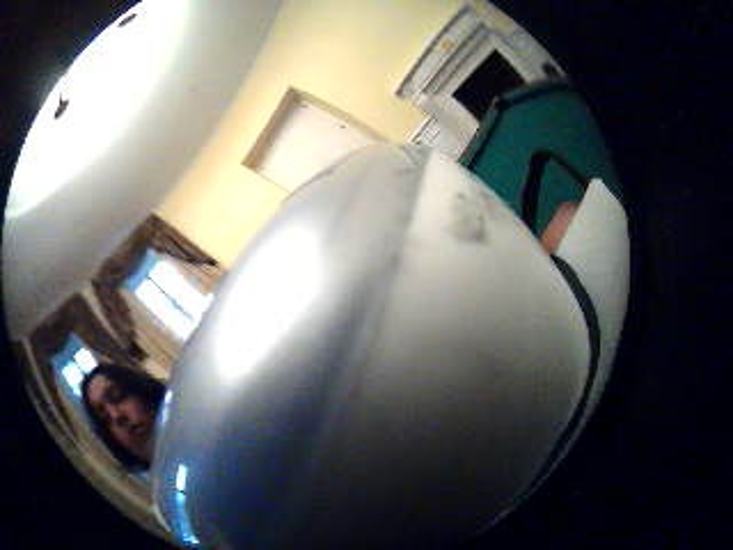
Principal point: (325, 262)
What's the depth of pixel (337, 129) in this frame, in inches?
78.4

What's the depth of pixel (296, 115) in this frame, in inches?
77.3

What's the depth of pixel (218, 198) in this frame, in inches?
87.5

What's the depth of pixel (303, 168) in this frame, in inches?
87.4

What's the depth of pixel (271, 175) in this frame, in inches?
89.5

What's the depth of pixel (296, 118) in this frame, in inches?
77.9

